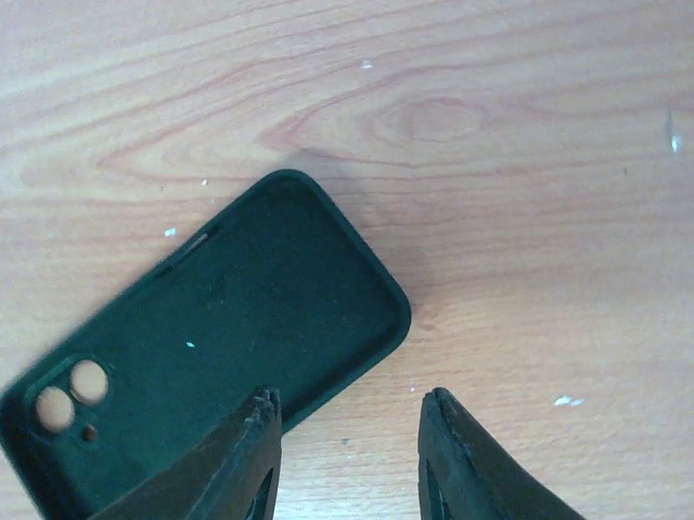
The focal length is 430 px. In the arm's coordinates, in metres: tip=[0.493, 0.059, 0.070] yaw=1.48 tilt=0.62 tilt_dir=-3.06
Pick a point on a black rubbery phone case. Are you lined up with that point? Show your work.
Black rubbery phone case: pixel (275, 297)
Spot straight below the gripper: (373, 370)
Offset right in the picture ≈ -0.035 m
Offset up in the picture ≈ 0.026 m
Picture right, in the arm's axes = (cos(yaw), sin(yaw)) = (cos(1.48), sin(1.48)) = (0.091, 0.996)
Picture up, in the arm's axes = (-sin(yaw), cos(yaw)) = (-0.996, 0.091)
Move = offset right × picture right + offset up × picture up = -0.035 × (0.091, 0.996) + 0.026 × (-0.996, 0.091) = (-0.029, -0.032) m
New position = tip + move = (0.493, 0.059) + (-0.029, -0.032) = (0.464, 0.027) m
Length of the move = √((-0.029)² + (-0.032)²) = 0.043 m
Lined up (within 0.02 m)? 0.043 ≥ 0.02, so no
